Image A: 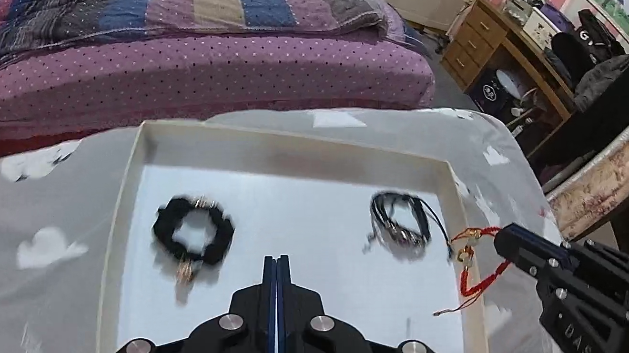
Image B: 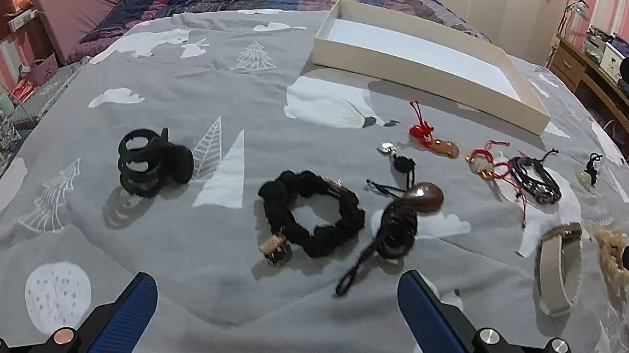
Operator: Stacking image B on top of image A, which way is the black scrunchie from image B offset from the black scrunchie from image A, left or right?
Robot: Right.
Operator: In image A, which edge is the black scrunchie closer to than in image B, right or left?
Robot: Left.
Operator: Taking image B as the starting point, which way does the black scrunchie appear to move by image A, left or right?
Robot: Left.
